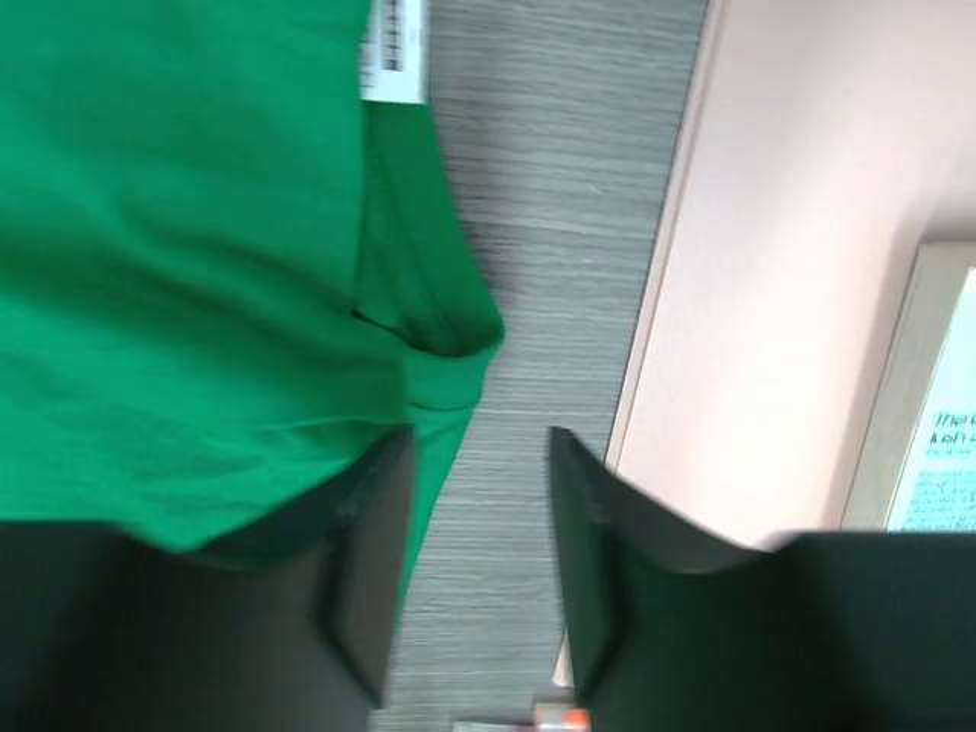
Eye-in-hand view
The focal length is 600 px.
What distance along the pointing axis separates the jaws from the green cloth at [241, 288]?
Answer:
Approx. 0.035 meters.
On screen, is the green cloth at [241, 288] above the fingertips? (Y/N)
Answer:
Y.
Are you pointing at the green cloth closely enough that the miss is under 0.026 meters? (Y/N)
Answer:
N.
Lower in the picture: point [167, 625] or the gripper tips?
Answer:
Point [167, 625].
